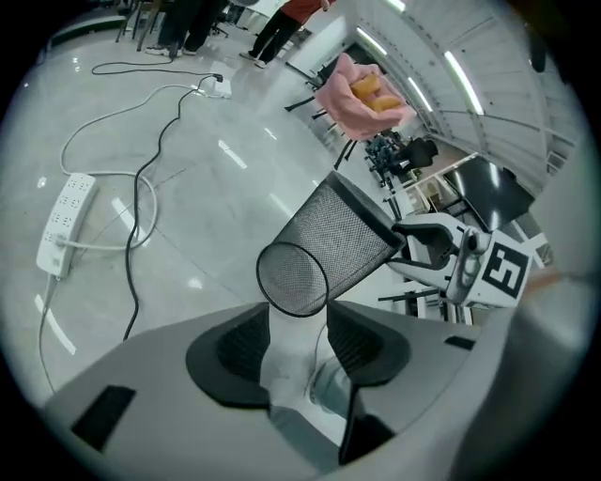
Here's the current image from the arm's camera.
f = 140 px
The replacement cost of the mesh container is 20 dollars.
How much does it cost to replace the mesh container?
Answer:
Replacing the mesh container costs 20 dollars.
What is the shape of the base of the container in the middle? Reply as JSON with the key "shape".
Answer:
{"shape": "round"}
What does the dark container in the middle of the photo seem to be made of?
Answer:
It seems to be made of black metal mesh.
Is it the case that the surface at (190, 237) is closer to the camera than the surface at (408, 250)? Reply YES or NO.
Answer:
YES.
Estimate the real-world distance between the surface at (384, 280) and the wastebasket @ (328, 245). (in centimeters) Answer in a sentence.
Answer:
A straight line from the surface at (384, 280) to the wastebasket @ (328, 245) would be 101.7 centimeters long.
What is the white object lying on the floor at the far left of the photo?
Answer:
It is a power strip with several outlets.
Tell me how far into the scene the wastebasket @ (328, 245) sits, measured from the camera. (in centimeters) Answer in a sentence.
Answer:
By my estimate, the wastebasket @ (328, 245) is 21.8 centimeters from the camera.
